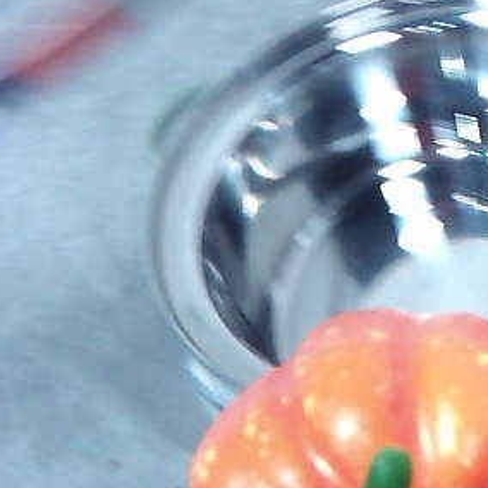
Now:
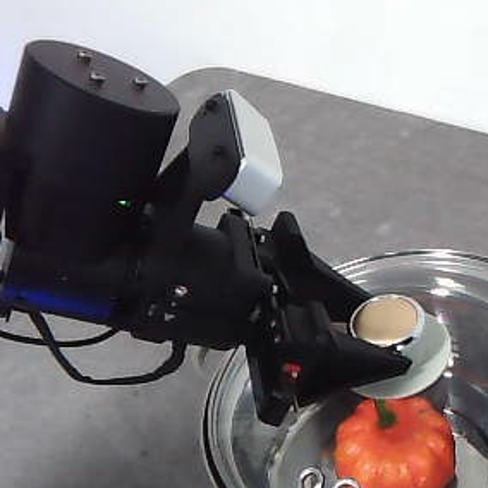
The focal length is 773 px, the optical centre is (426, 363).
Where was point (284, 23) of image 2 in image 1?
out of view
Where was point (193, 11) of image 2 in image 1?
out of view
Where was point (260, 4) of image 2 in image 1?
out of view
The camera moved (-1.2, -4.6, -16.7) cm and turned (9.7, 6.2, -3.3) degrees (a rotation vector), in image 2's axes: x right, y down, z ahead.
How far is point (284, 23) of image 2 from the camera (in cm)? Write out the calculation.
Same point in image 1: out of view, so can't triangulate
Depth by eye ≈ 95.1 cm
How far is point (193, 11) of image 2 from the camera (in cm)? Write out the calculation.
Same point in image 1: out of view, so can't triangulate
Depth by eye ≈ 100.1 cm
